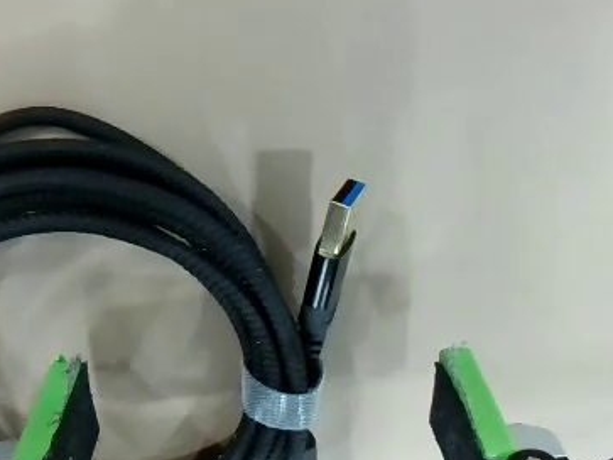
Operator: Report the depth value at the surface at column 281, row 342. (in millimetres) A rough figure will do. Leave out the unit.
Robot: 135
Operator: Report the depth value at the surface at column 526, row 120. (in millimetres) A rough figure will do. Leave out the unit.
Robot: 148
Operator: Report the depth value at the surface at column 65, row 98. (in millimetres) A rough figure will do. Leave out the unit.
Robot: 126
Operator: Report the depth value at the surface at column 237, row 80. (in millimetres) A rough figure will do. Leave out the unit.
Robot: 132
